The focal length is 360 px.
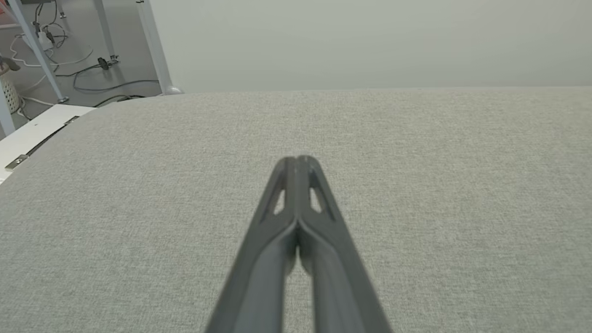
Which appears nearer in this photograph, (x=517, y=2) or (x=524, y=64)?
(x=517, y=2)

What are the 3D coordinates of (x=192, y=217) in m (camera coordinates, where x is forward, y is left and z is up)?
(0.295, 0.085, -0.041)

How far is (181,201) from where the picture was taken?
0.309 m

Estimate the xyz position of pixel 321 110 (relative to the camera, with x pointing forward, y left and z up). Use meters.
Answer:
(0.419, -0.032, 0.067)

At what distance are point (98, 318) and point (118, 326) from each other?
0.053ft

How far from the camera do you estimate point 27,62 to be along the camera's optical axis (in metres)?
1.663

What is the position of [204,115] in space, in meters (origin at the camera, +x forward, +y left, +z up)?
(0.427, 0.111, 0.063)

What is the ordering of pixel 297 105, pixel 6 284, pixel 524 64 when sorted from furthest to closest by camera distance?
pixel 524 64 → pixel 297 105 → pixel 6 284

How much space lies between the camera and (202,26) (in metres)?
0.663

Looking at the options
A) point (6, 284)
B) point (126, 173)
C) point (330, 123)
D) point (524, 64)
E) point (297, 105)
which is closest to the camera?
point (6, 284)

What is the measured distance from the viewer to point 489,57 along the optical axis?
0.644 meters

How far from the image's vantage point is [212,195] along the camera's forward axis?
1.022 feet

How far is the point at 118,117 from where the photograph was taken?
1.483ft

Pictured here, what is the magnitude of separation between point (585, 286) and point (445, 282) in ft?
0.284

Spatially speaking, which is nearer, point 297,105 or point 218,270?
point 218,270

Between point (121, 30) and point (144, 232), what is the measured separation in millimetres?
2060

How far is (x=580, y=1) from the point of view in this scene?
0.565 meters

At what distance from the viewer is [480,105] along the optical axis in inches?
16.20

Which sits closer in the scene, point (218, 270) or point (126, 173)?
point (218, 270)

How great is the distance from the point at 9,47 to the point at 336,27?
212.2 cm

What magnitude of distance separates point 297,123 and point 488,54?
0.456 meters

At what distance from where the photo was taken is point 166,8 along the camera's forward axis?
648mm

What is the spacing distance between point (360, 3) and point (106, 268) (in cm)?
55.9
